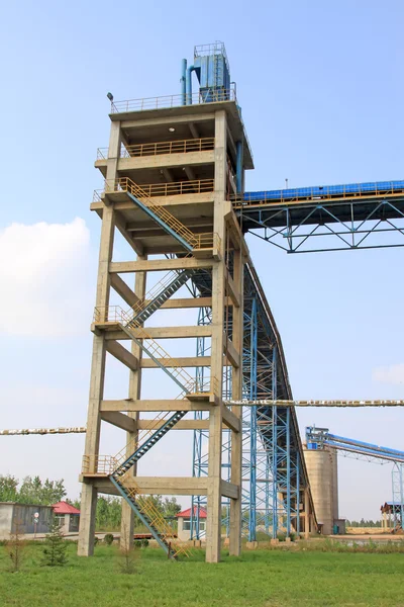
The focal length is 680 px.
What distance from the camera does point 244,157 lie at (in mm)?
38375

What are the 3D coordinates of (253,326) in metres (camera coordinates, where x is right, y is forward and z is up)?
(3.30, 43.66, -1.47)

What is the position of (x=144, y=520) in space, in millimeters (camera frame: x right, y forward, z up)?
(-2368, 28016, -8988)

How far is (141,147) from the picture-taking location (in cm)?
3503

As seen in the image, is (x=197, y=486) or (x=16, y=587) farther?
(x=197, y=486)

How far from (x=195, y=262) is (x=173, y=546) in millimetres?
12732

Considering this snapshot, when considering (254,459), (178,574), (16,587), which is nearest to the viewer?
(16,587)

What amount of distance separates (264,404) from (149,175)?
1396 cm

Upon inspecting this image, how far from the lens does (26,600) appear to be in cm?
1521

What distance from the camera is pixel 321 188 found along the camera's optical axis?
112 feet

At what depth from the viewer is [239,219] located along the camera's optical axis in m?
35.9

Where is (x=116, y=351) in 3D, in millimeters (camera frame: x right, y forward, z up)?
(-4202, 33250, -2362)

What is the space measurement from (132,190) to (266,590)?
2202cm

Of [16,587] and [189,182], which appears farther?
[189,182]

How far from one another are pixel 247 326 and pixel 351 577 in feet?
85.2

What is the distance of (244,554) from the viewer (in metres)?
34.5

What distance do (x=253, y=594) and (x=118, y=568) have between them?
21.6ft

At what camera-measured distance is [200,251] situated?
31.0 metres

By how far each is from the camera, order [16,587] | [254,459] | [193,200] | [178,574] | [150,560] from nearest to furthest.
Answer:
[16,587]
[178,574]
[150,560]
[193,200]
[254,459]

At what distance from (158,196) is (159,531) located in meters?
16.5

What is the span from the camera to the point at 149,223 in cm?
3588

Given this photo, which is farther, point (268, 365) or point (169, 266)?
point (268, 365)

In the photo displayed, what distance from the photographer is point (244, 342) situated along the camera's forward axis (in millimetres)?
50219
